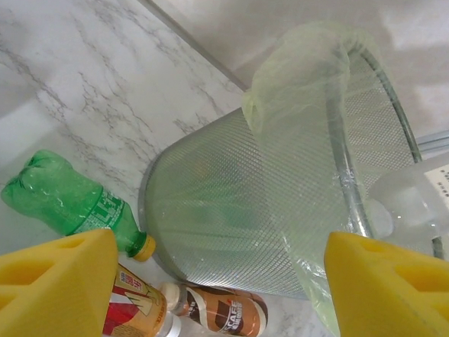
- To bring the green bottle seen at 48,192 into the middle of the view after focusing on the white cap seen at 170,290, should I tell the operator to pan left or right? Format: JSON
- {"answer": "left"}
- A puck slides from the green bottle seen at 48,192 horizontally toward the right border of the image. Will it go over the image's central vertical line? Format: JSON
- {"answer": "yes"}
